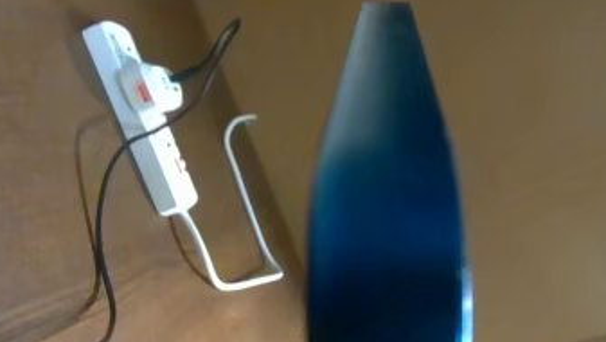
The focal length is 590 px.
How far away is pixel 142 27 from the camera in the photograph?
2.543ft

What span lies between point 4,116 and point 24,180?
0.168 ft

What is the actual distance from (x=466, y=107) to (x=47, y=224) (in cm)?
65.6

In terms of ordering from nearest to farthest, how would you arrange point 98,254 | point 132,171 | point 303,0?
point 98,254 < point 132,171 < point 303,0

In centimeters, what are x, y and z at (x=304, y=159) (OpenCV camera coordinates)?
(0.7, -1.8, 99.2)

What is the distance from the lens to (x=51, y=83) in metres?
0.548

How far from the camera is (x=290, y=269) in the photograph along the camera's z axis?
0.945m

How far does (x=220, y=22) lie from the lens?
101.3 cm

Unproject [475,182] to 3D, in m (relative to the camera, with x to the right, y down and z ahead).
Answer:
(0.282, 0.019, 0.927)

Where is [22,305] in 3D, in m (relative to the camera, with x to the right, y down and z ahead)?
(-0.186, 0.091, 0.417)

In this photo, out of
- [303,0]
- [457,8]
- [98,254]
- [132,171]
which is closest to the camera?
[98,254]

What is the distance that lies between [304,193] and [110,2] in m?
0.422

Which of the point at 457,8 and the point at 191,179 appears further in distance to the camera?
the point at 457,8

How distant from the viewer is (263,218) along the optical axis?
0.916 m

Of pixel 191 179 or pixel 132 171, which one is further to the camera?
pixel 191 179

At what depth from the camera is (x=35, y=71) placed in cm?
53.4

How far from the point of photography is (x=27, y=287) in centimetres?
42.8

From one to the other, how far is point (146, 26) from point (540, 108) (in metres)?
0.585

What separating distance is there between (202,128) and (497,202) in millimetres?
472

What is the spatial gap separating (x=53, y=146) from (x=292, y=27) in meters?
0.549

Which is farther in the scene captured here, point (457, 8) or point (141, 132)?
point (457, 8)

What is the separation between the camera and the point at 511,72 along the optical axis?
35.60 inches

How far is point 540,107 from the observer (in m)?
0.896
